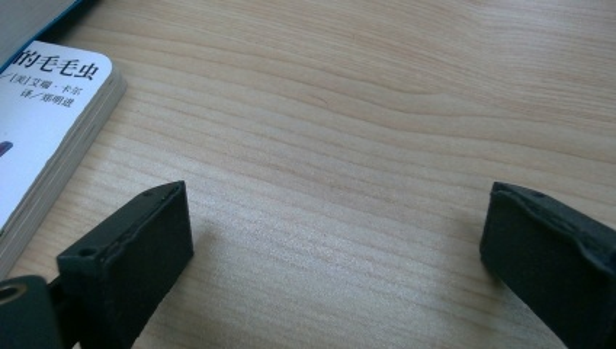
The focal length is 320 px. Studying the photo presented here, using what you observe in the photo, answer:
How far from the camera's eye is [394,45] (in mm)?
136

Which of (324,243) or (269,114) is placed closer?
(324,243)

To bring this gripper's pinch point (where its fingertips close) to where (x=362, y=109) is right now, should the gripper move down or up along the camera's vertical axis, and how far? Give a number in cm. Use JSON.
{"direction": "up", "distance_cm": 3.1}

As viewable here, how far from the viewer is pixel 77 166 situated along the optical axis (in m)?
0.110

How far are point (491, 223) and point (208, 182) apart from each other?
0.086 metres

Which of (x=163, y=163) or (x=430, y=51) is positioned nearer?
(x=163, y=163)

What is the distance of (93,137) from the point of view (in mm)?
114

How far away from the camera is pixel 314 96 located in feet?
0.406

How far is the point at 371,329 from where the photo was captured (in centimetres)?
8.8

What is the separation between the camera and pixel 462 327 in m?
0.088

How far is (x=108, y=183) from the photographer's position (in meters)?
0.108

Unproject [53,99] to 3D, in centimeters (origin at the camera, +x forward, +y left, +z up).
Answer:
(11.0, 8.9, 2.6)

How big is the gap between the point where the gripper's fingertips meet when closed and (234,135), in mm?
41

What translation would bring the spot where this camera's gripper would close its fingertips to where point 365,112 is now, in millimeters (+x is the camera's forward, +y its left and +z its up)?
(8, -13, 30)

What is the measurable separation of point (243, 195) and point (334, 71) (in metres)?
0.064

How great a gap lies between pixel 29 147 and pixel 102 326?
0.257ft

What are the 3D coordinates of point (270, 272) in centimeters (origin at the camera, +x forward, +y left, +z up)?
(9.4, 1.1, -2.9)

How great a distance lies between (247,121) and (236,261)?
52 millimetres

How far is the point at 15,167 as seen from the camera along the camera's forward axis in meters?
0.098

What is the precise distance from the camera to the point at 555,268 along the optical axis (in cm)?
6.2

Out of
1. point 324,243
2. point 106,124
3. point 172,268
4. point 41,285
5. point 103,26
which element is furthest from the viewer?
point 103,26

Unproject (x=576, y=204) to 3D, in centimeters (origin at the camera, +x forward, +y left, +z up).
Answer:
(10.4, -8.9, -1.0)

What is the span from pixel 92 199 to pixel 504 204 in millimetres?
123

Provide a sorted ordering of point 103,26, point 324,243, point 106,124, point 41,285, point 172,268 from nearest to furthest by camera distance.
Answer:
point 41,285, point 172,268, point 324,243, point 106,124, point 103,26

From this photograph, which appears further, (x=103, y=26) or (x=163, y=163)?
(x=103, y=26)

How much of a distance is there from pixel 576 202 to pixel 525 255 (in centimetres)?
5.4

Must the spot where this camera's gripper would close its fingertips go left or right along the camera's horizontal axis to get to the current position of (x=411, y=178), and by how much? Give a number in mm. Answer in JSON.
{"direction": "right", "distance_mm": 27}
